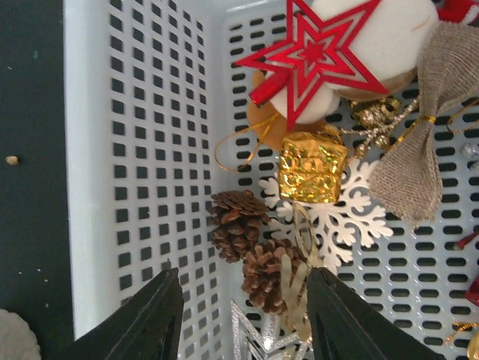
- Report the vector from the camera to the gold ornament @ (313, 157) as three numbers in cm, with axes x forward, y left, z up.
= (15.7, -4.1, 1.2)
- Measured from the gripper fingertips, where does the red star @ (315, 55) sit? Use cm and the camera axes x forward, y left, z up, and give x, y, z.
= (7.8, -4.4, 10.8)
